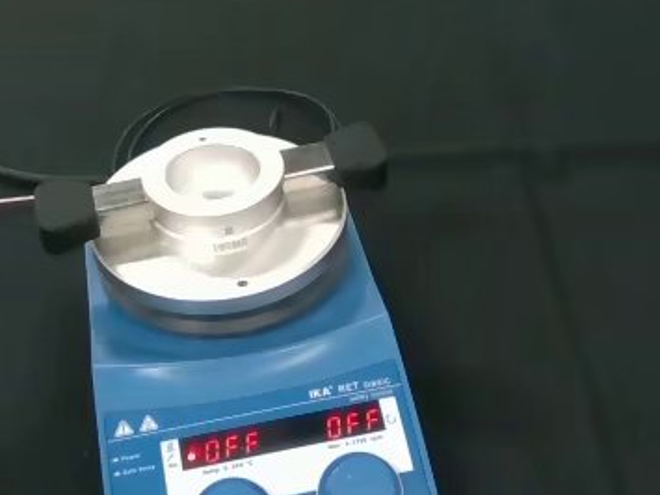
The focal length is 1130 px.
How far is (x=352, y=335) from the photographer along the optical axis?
59.7cm

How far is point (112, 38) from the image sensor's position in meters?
0.935

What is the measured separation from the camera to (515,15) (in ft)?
3.092

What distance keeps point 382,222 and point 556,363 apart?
0.160 metres

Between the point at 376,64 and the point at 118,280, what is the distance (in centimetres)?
36.8

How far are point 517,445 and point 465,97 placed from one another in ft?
1.079

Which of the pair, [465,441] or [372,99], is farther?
[372,99]

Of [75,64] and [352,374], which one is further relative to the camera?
[75,64]

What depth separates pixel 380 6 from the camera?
961 millimetres

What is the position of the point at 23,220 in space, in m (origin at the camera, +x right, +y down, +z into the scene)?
(-0.205, -0.018, 0.762)

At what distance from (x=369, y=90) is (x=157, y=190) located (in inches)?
12.00

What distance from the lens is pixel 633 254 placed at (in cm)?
72.3

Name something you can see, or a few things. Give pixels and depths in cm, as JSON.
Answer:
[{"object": "stirrer", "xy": [248, 376], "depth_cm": 58.1}]

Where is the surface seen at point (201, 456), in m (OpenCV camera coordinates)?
(-0.062, 0.102, 0.557)

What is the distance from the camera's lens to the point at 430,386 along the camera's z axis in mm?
646

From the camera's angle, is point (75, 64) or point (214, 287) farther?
point (75, 64)

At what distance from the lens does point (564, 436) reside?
61.7 cm

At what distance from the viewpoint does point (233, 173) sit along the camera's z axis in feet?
2.054
